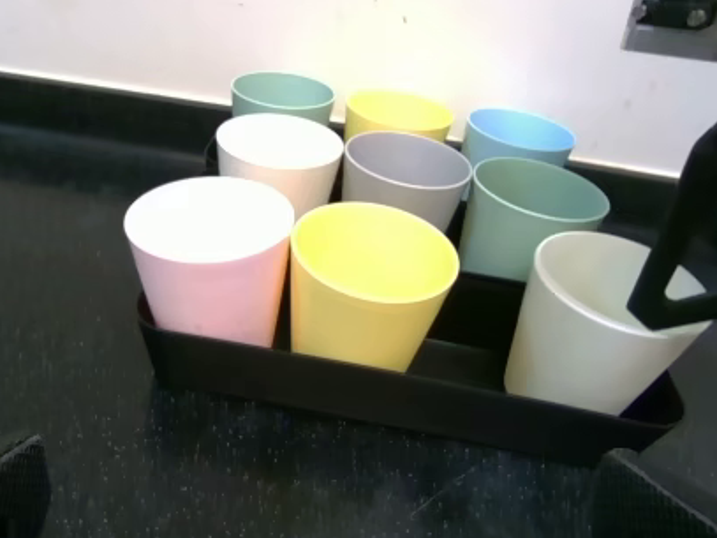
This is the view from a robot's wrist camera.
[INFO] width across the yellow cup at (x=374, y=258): 2.6 inches.
